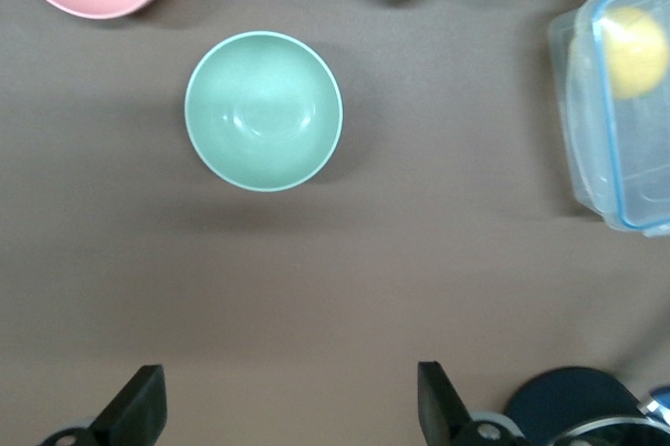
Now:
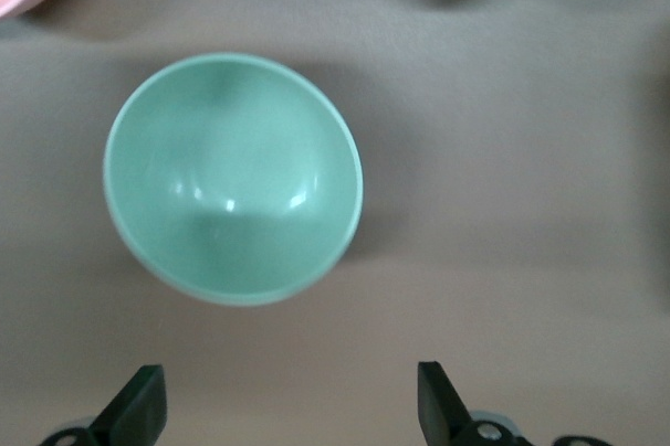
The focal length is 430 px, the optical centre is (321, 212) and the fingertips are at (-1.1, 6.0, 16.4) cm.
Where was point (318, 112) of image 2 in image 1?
[316, 69]
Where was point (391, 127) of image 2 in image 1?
[362, 84]
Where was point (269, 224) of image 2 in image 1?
[283, 145]
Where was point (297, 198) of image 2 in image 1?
[301, 127]
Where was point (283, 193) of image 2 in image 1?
[292, 124]
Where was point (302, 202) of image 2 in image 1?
[304, 130]
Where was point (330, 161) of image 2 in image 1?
[322, 101]
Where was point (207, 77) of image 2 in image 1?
[248, 47]
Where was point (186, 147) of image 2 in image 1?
[232, 95]
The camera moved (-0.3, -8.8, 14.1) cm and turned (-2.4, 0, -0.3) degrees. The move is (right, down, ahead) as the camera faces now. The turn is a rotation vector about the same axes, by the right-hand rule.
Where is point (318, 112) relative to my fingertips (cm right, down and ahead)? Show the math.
Same point in image 1: (316, 69)
Lens distortion: small
With the camera's turn undone = (316, 69) rotated by (2.4, 0, 0.3) degrees = (317, 49)
Parallax in y = 49 − 112 = -63 px
Pixels from centre = 49 − 212 = -163 px
Depth = (focal length × move down − pixels from centre × move ahead) ÷ parallax = (430 × (-8.8) − (-163) × 14.1) ÷ (-63) = (-3784 − (-2298.3)) ÷ (-63) = -1485.7 ÷ (-63) = 23.6 cm
Right of the camera = (x − centre x) × depth ÷ focal length = (318 − 321) × 23.6 ÷ 430 = -0.2 cm
Down from the camera = (y − centre y) × depth ÷ focal length = (112 − 212) × 23.6 ÷ 430 = -5.5 cm
From the fingertips = (right, down, depth) − fingertips = (-0.2, -5.5, 23.6) − (-1.1, 6.0, 16.4) = (0.9, -11.5, 7.2) cm
If I closed now, would that point be between the fingertips? no
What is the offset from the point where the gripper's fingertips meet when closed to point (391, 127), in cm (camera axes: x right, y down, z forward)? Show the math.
Same point in image 1: (362, 84)
Lens distortion: small
With the camera's turn undone = (362, 84) rotated by (2.4, 0, 0.3) degrees = (363, 64)
Parallax in y = 64 − 127 = -63 px
Pixels from centre = 64 − 212 = -148 px
Depth = (focal length × move down − pixels from centre × move ahead) ÷ parallax = (430 × (-8.8) − (-148) × 14.1) ÷ (-63) = (-3784 − (-2086.8)) ÷ (-63) = -1697.2 ÷ (-63) = 26.9 cm
Right of the camera = (x − centre x) × depth ÷ focal length = (391 − 321) × 26.9 ÷ 430 = 4.4 cm
Down from the camera = (y − centre y) × depth ÷ focal length = (127 − 212) × 26.9 ÷ 430 = -5.3 cm
From the fingertips = (right, down, depth) − fingertips = (4.4, -5.3, 26.9) − (-1.1, 6.0, 16.4) = (5.5, -11.3, 10.5) cm
If I closed now, would that point be between the fingertips? no
